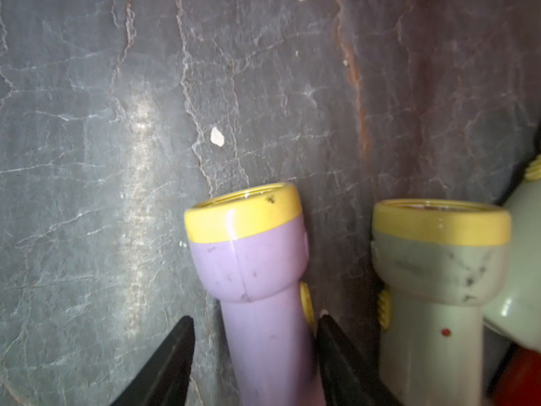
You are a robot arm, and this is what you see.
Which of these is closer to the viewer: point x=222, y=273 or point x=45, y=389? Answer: point x=222, y=273
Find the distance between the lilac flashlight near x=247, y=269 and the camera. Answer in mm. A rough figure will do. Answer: 75mm
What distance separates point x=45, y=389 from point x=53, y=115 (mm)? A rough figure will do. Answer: 125mm
